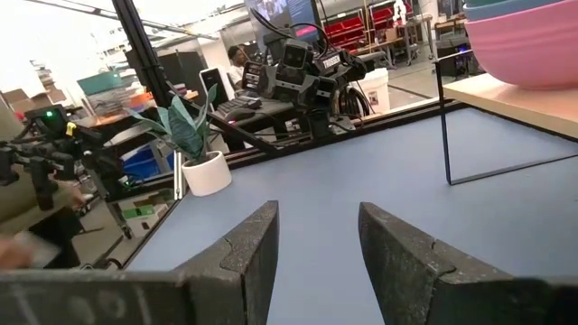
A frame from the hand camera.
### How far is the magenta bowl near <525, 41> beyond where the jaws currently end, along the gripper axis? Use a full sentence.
Moving straight along its axis, the tool tip reaches the level of the magenta bowl near <525, 41> after 165 millimetres.

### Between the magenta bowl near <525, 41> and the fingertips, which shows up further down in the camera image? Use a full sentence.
In the camera image, the fingertips appear further down.

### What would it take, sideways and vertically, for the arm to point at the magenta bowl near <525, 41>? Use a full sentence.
Depth aside, aligning with the magenta bowl near <525, 41> needs a move of 183 millimetres right and 67 millimetres up.

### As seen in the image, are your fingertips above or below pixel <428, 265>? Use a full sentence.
In the image, the fingertips are above pixel <428, 265>.

